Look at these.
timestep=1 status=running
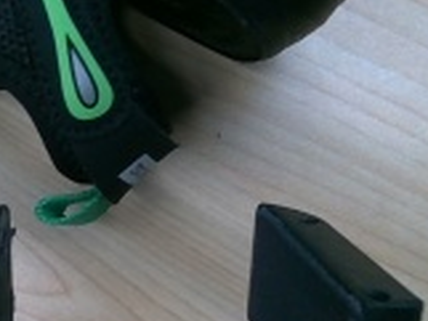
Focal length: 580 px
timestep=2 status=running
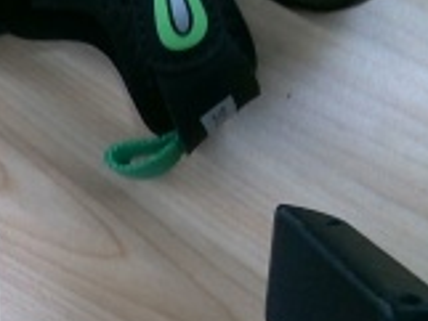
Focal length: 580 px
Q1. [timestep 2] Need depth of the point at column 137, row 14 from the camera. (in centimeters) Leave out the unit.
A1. 11.8

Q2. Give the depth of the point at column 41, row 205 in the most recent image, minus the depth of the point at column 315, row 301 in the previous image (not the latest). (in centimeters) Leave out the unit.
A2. 7.5

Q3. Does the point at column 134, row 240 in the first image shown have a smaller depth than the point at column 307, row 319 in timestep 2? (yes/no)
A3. No

